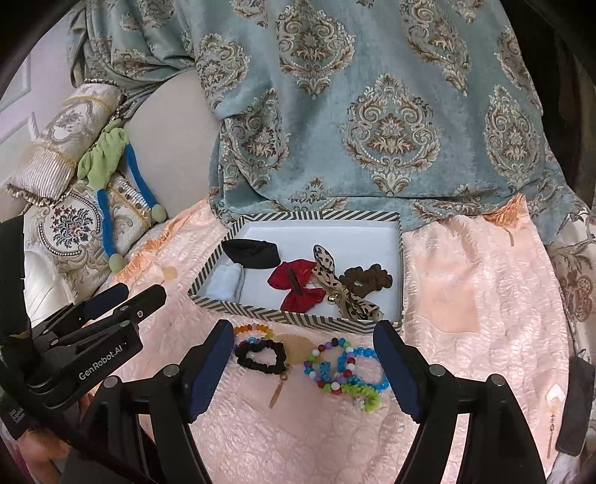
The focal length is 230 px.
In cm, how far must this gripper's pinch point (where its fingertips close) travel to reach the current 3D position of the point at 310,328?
17.8

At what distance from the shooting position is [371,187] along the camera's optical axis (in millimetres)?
444

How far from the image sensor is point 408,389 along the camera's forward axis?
6.8 cm

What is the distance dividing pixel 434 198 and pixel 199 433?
579mm

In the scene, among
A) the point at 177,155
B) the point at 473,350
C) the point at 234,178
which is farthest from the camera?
the point at 177,155

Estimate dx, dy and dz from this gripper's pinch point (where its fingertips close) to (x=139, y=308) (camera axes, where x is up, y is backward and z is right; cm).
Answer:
(0.5, -0.4, -11.6)

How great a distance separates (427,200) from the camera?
0.42m

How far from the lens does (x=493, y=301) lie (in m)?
0.25

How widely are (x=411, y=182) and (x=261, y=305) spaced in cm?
37.7

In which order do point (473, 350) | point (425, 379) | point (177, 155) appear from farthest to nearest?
point (177, 155), point (473, 350), point (425, 379)

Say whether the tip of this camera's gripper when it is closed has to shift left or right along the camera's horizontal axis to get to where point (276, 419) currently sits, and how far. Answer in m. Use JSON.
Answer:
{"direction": "left", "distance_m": 0.027}

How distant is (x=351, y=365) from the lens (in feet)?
0.75

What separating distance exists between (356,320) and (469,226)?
283mm

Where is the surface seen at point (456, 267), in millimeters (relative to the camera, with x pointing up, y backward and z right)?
(-6, -311, 254)

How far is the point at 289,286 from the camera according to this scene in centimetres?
35.3

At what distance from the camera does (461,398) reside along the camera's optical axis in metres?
0.06

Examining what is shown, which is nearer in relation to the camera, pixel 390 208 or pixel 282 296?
pixel 282 296

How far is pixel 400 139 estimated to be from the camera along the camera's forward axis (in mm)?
384

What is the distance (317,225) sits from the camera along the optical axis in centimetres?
45.5

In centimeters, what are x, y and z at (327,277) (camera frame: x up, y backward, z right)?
(-1.9, -32.8, 3.9)

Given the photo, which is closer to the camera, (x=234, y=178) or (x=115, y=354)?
(x=115, y=354)

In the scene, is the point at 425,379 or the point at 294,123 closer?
the point at 425,379

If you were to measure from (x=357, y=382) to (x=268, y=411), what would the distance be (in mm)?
107

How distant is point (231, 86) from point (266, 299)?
508mm

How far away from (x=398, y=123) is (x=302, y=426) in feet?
1.73

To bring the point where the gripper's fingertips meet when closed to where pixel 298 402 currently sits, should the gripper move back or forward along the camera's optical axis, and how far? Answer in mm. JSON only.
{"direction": "forward", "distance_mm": 97}

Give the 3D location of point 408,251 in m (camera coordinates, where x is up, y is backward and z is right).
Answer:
(0.021, -0.352, 0.179)
